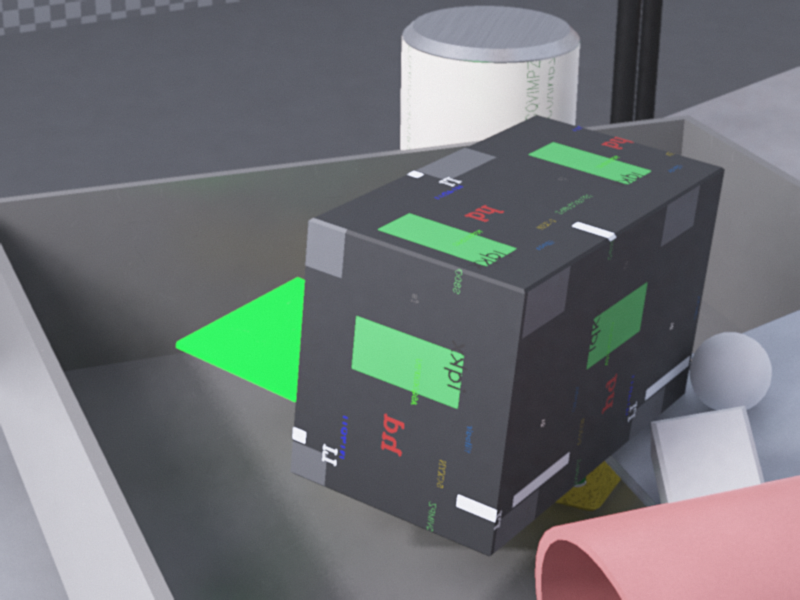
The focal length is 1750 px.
How far from the camera would you say the box at (499, 324) is?
a: 725 mm b: 437 mm c: 158 mm d: 263 mm
-> b
How far from the camera would you say the ball at (730, 371) is?
a: 343 mm b: 221 mm c: 143 mm d: 531 mm
-> d
How far from the camera would you say the block at (704, 454) is?
a: 939 mm b: 488 mm
-> b
How far from the camera would you say the spot at (360, 50) is?
a: 3206 mm b: 2013 mm
-> a
How far from the camera would you say the spot at (604, 479) is?
a: 579 mm b: 341 mm
-> a
How far from the camera would you say the spot at (782, 464) is?
a: 813 mm b: 524 mm
-> b
